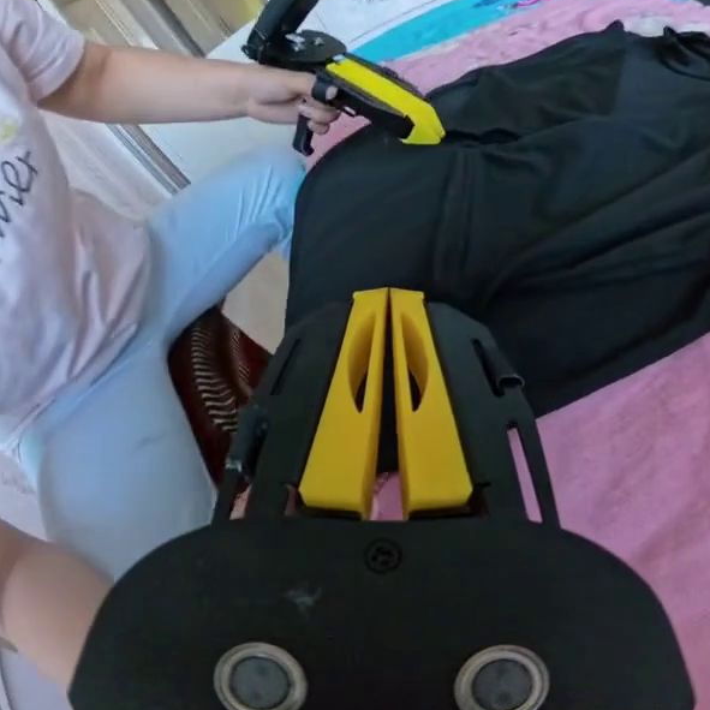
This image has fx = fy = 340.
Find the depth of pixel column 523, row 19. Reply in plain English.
Roughly 372 millimetres from the viewpoint.
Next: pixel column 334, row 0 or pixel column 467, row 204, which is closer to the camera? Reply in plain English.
Pixel column 467, row 204 is nearer the lens.
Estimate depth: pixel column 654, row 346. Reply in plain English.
It's 114 millimetres away.
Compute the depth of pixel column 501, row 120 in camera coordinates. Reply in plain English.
Roughly 246 millimetres.
